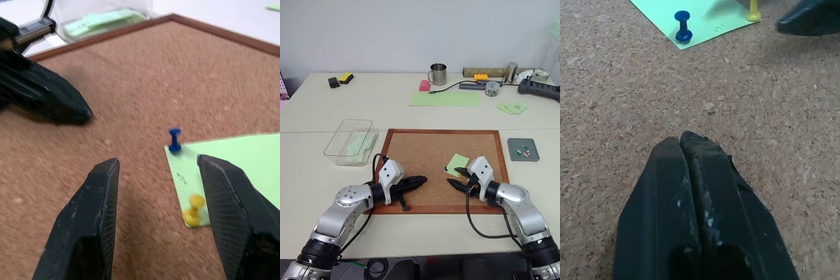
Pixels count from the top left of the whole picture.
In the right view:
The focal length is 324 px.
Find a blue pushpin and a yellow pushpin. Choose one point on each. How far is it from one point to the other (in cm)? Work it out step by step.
Blue pushpin: pixel (682, 26), depth ≈ 14.3 cm
Yellow pushpin: pixel (753, 5), depth ≈ 15.7 cm
Gap across the image ≈ 3.9 cm
Depth gap = 15.7 - 14.3 = 1.4 cm
Total distance = √(gap across the image² + depth gap²) = √(3.9² + 1.4²) = 4.1 cm
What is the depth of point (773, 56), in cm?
14.4
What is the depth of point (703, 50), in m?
0.15
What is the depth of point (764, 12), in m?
0.17
